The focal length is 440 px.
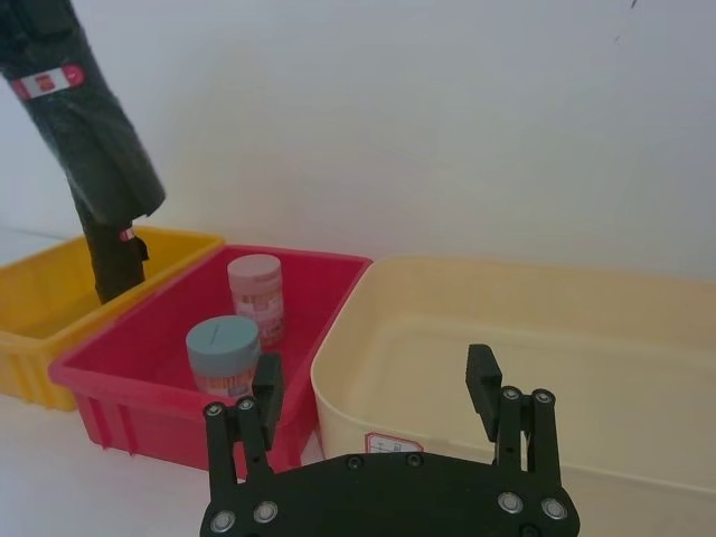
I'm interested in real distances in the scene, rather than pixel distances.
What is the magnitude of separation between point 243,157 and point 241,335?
0.990ft

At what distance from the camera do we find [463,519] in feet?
0.326

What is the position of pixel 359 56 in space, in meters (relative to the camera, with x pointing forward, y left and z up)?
(0.432, -0.004, 0.209)

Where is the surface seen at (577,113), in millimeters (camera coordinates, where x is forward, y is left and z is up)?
(403, -205, 143)

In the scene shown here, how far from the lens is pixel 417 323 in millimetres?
469

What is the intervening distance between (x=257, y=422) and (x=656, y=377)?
1.286 ft

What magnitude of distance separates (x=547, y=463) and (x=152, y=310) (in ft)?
1.142

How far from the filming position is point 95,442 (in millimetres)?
324

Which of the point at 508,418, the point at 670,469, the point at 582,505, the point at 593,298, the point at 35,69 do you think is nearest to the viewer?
the point at 508,418

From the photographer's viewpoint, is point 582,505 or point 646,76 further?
point 646,76

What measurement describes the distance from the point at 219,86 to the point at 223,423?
458mm

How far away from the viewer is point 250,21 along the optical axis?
44.8cm

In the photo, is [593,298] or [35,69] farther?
[593,298]

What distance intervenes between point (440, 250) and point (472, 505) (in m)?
0.423

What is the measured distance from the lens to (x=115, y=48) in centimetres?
52.5

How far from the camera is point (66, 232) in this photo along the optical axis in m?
0.714

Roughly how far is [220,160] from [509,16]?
35.9cm

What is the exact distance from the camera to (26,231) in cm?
74.6

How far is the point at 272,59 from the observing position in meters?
0.462

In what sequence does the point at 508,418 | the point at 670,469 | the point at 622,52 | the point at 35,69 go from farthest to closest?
the point at 622,52 > the point at 670,469 > the point at 35,69 > the point at 508,418

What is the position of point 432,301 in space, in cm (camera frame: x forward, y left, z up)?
(47.0, -8.2, -3.5)

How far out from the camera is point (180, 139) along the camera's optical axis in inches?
22.07

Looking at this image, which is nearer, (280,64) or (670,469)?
(670,469)
